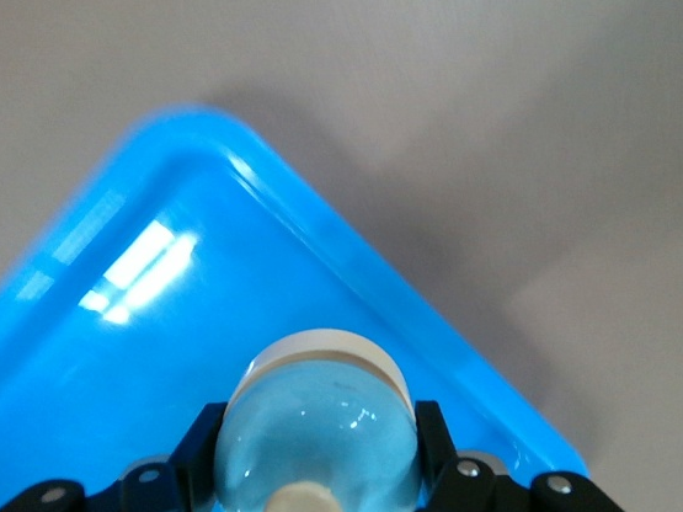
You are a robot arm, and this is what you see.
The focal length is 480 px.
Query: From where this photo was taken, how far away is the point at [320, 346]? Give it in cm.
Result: It's about 14.2 centimetres away.
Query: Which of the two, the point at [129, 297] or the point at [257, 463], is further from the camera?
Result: I'd go with the point at [129, 297].
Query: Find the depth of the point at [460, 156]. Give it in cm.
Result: 20.5 centimetres.
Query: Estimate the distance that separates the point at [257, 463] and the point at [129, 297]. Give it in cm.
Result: Roughly 12.8 centimetres in a straight line.
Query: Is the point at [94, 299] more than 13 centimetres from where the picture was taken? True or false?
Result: True
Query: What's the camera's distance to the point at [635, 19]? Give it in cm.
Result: Roughly 18.7 centimetres from the viewpoint.
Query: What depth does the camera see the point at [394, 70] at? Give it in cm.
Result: Somewhere near 19.6 centimetres.
